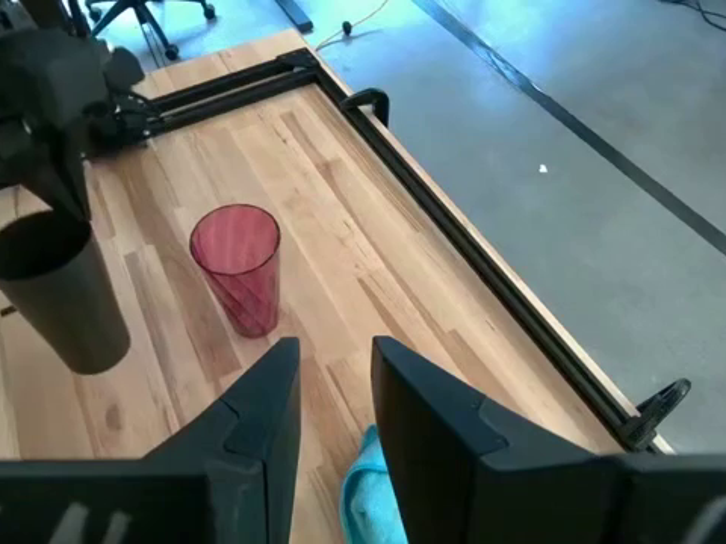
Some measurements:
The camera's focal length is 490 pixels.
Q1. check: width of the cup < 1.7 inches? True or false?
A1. false

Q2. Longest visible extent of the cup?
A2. about 5.9 inches

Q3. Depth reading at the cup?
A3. about 14.1 inches

